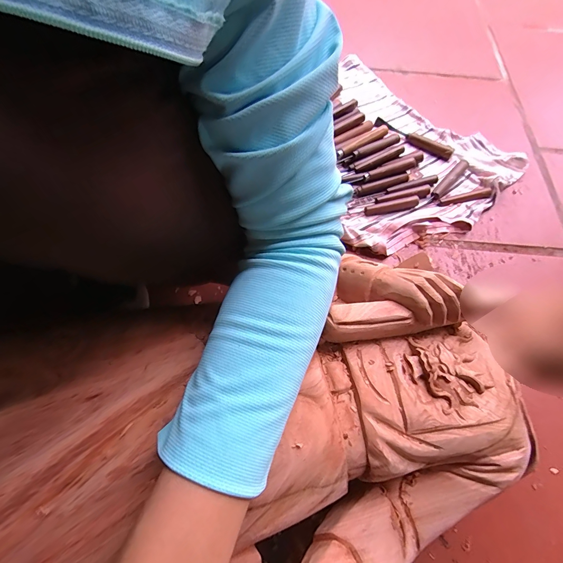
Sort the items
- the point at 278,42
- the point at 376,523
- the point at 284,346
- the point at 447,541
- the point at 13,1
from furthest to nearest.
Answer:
the point at 447,541, the point at 376,523, the point at 284,346, the point at 278,42, the point at 13,1

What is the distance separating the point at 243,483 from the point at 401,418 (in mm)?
122

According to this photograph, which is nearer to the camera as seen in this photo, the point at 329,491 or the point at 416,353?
the point at 329,491

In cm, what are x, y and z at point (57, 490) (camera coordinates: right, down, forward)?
(-13.5, 12.6, 19.6)

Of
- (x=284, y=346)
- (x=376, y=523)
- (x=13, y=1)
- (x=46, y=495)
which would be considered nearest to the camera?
(x=13, y=1)

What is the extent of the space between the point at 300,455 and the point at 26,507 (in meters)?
0.165

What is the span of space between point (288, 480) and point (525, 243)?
655 mm

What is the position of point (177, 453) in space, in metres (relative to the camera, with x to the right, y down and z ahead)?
(-0.048, 0.080, 0.151)

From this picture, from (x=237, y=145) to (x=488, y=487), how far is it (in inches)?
12.30

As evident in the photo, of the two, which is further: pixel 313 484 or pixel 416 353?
pixel 416 353

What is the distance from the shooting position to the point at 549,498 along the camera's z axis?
433 millimetres

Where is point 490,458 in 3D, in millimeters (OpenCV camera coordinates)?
(162, 137, 250)

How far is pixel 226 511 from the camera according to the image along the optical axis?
0.147 meters

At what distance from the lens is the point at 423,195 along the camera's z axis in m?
0.651

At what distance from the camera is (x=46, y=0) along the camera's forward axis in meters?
0.086

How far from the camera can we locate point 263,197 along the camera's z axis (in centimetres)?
17.3

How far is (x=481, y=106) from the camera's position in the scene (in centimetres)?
88.2

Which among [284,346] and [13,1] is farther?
[284,346]

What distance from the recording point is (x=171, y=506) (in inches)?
5.46

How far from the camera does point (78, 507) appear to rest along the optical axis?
18.9cm

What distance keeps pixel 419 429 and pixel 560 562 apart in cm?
39.5

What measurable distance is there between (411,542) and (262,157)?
29.7cm

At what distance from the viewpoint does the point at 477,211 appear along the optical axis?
63.3 centimetres
